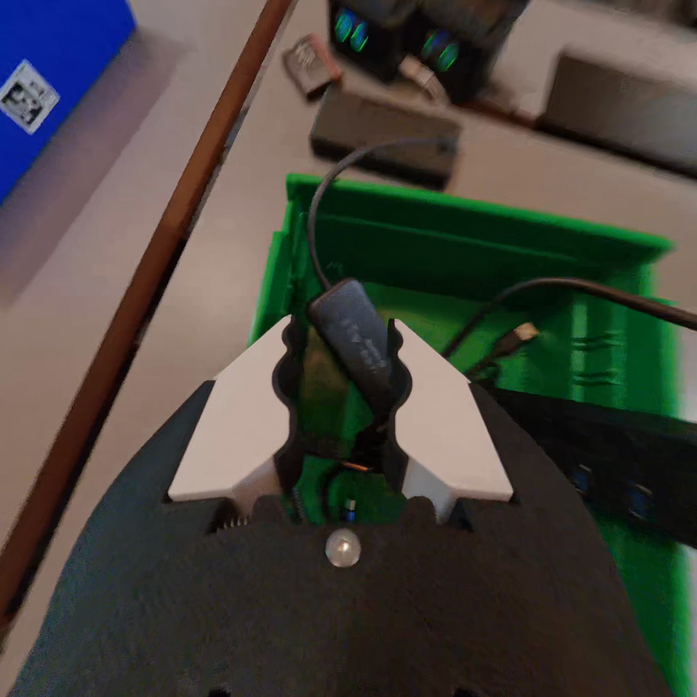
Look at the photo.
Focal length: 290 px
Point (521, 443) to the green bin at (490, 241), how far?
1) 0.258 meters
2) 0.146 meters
2
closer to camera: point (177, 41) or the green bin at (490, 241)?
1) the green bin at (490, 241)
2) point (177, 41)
1
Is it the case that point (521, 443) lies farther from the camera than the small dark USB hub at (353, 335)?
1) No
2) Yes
1
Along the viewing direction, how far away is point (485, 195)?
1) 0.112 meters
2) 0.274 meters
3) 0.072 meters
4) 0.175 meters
2
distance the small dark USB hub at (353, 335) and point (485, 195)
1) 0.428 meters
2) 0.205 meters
2
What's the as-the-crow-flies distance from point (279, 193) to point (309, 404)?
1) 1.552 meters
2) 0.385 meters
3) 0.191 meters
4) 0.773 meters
3
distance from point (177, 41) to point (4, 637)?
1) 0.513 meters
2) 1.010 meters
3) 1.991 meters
1
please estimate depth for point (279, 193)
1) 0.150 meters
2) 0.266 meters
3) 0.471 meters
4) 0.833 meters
2
